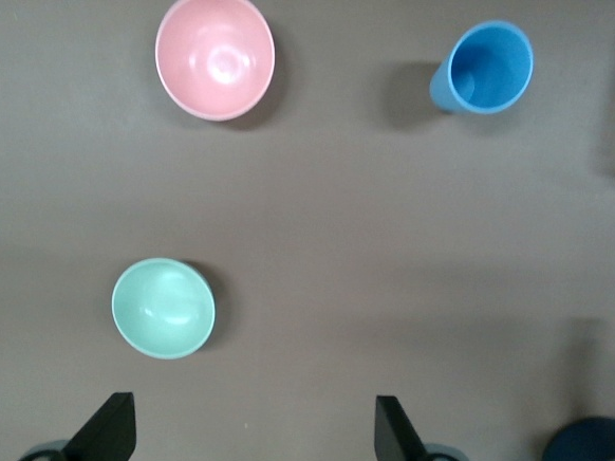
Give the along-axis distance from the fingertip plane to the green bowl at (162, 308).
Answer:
approx. 40.9 centimetres
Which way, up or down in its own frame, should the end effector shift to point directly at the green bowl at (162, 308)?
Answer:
down
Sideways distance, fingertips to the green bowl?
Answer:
left: 16.0 centimetres
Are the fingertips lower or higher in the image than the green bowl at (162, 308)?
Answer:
lower
